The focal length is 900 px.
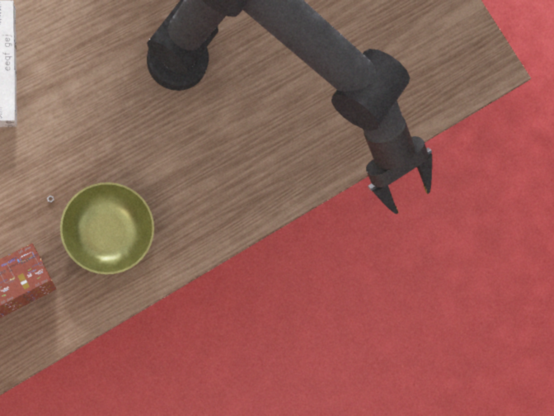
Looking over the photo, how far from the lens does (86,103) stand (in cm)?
149.4

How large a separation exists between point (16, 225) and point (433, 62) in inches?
30.63

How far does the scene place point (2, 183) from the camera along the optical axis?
1446mm

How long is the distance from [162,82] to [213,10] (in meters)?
0.326

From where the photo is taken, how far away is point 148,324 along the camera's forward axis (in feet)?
7.239

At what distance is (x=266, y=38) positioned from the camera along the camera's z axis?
5.165 feet

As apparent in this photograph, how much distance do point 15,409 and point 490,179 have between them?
1351 millimetres

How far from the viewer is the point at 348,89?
4.095 ft

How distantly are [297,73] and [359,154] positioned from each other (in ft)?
0.580

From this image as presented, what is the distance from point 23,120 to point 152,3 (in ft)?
0.985

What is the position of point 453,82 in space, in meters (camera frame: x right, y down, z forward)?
(0.314, -0.225, 1.626)

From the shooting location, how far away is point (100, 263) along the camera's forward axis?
4.710 ft

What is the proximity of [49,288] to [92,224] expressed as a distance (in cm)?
14.1

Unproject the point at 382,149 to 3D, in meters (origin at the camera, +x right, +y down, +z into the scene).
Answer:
(0.153, -0.085, 1.326)

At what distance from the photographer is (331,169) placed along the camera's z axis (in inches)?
61.19

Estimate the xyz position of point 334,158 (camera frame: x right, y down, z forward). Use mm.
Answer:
(98, -84, 1559)

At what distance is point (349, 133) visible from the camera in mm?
1572

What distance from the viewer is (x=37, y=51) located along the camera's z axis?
1494 millimetres
